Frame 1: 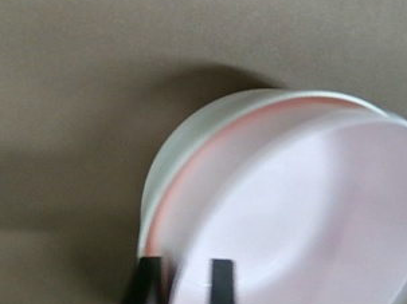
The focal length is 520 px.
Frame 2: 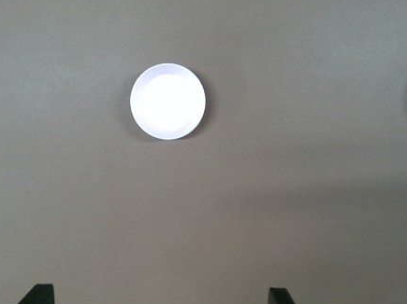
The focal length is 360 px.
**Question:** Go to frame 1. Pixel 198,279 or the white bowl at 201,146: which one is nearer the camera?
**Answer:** The white bowl at 201,146.

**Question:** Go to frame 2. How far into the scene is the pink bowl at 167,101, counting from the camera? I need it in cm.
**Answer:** Approx. 61.1 centimeters.

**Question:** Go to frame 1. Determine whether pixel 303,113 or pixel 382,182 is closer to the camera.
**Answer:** Pixel 303,113.

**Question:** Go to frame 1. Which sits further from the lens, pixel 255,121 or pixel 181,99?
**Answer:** Pixel 181,99.

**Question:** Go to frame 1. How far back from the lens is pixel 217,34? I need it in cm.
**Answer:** Approx. 20.0 centimeters.

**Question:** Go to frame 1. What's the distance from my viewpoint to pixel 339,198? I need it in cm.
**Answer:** Approx. 21.9 centimeters.

